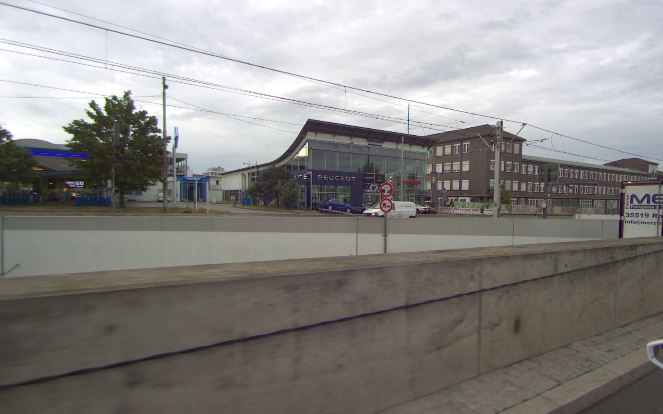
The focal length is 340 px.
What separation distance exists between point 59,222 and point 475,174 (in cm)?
7170

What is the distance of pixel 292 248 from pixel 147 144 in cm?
2722

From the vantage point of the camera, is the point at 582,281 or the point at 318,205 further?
the point at 318,205

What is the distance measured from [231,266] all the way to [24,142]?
110 ft

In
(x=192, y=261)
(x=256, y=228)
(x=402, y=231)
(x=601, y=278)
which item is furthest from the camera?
(x=402, y=231)

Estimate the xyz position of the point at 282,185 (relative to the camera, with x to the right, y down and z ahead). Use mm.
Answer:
(-6299, -2843, 41836)

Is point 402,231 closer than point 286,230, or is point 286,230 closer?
point 286,230

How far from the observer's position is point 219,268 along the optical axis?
35.6ft

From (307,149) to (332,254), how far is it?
35394 mm

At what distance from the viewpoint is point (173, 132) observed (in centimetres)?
3242

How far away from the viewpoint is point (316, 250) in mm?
12594

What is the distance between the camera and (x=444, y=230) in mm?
16024

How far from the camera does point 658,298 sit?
4801 millimetres

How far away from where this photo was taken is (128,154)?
29141 millimetres

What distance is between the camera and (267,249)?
38.2 feet

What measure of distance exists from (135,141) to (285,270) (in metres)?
25.6

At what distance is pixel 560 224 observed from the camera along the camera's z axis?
838 inches

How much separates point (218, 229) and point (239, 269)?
4.83ft

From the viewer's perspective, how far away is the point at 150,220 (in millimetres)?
9819

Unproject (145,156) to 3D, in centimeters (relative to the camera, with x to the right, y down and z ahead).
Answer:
(-1698, -464, 3071)

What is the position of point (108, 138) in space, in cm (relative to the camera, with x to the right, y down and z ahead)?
(-1917, -584, 2894)

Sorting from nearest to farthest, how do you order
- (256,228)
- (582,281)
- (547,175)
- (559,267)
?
(559,267)
(582,281)
(256,228)
(547,175)

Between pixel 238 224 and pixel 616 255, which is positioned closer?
pixel 616 255
